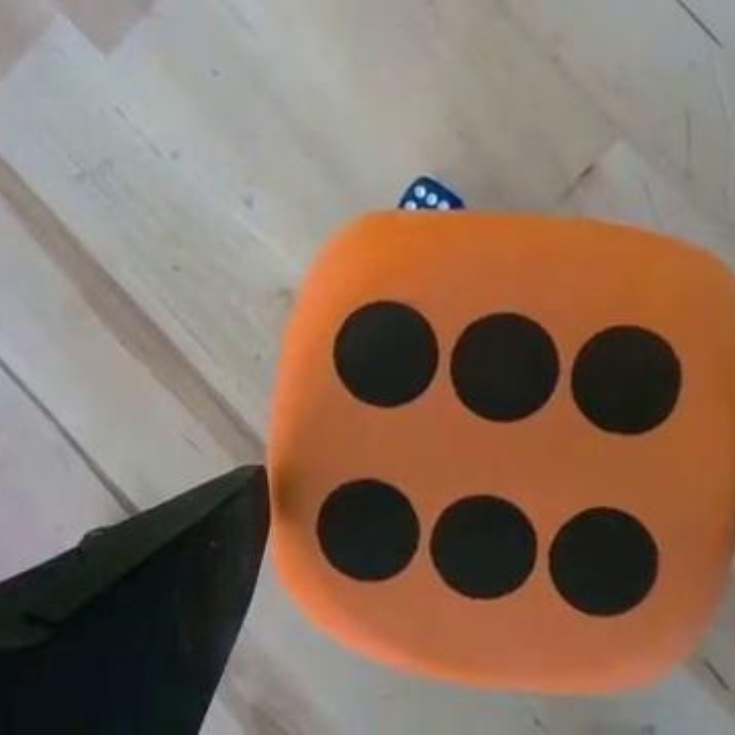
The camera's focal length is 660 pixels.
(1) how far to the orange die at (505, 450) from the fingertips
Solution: The gap is 0.010 meters.
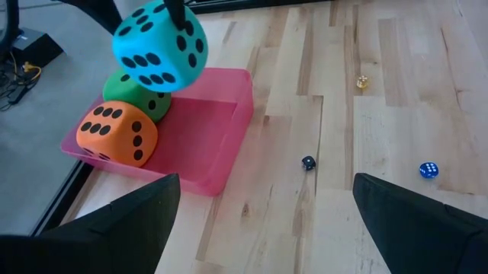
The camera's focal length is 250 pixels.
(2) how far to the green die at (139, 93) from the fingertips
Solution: The gap is 0.337 meters.
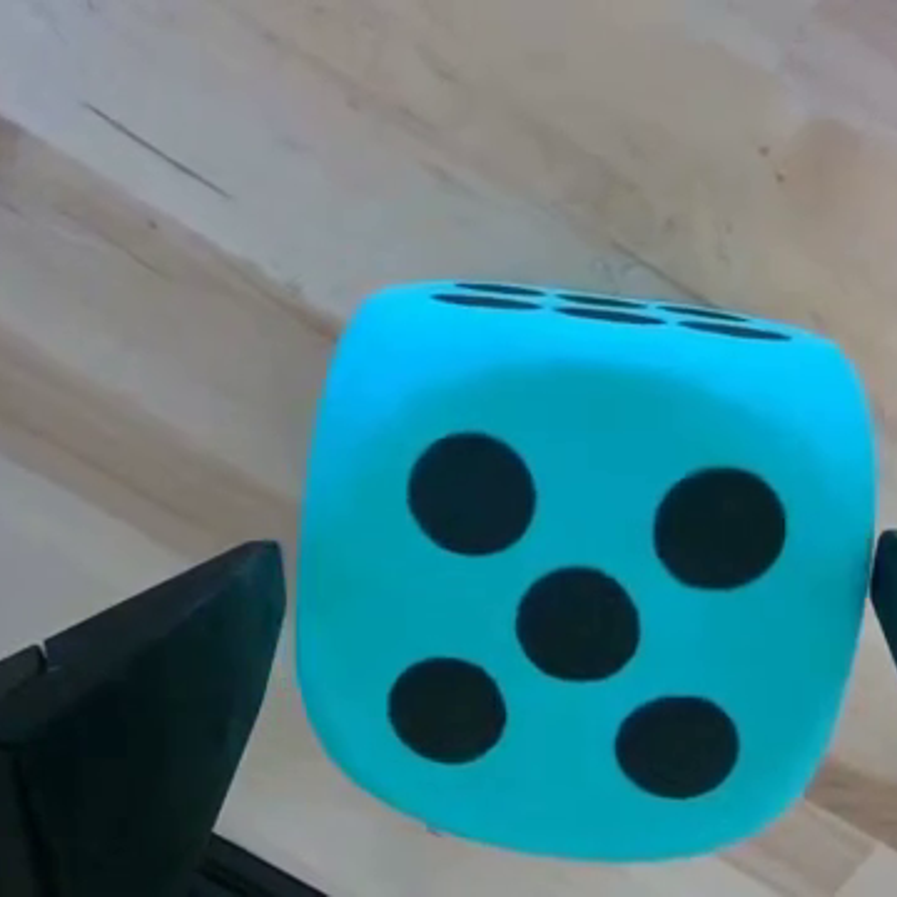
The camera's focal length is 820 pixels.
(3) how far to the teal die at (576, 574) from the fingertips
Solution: The gap is 0.004 meters.
